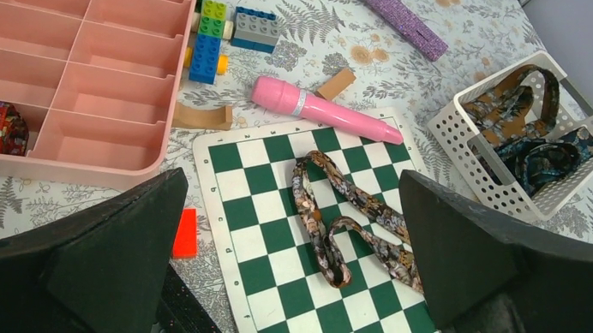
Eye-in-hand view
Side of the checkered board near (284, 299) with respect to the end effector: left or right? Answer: left
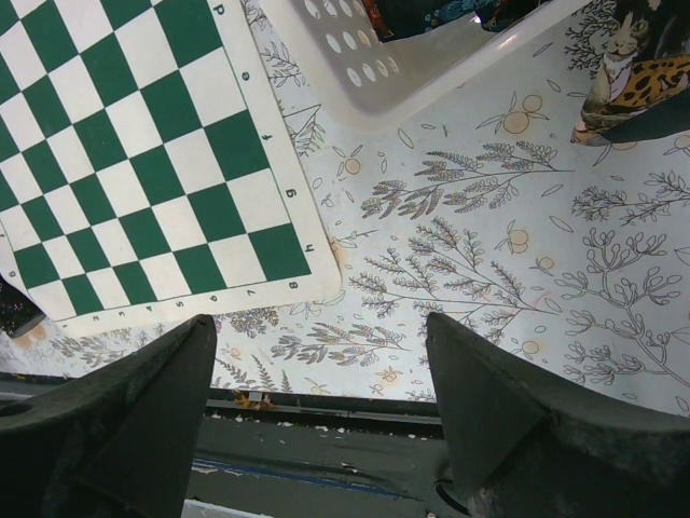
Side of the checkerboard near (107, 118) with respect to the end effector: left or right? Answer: left
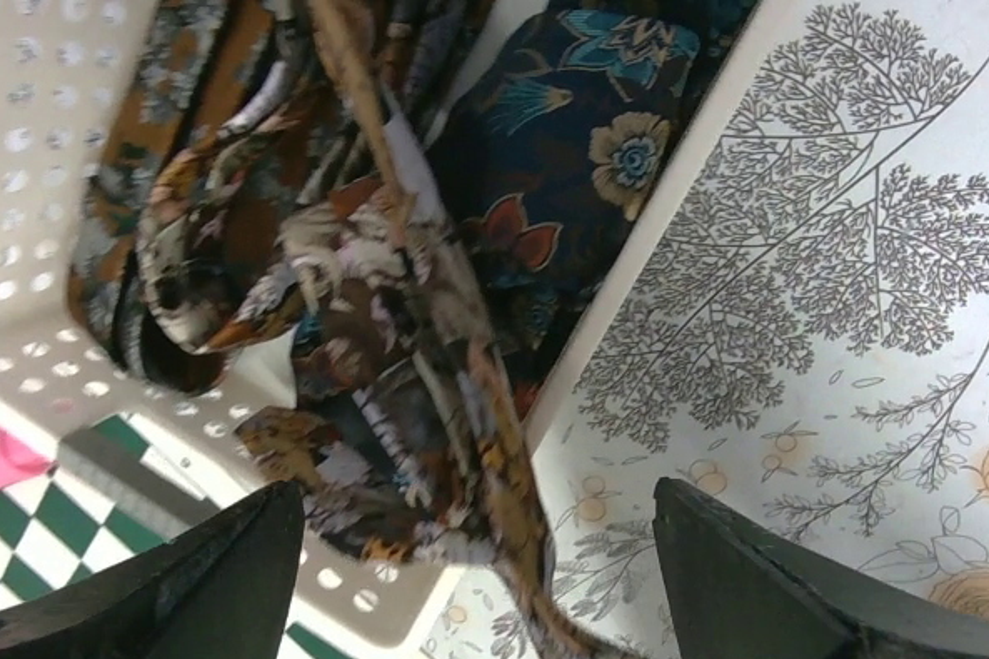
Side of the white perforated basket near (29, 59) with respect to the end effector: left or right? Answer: left
